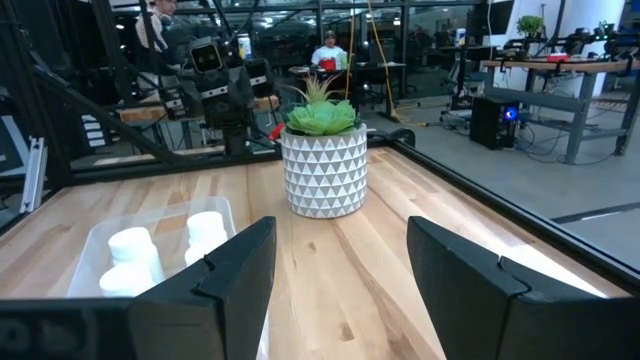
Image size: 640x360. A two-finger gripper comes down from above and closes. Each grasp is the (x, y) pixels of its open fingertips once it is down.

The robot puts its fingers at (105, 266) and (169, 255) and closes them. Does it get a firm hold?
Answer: Yes

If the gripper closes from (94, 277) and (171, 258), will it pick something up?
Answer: Yes

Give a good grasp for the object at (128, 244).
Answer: [[93, 281], [166, 266]]

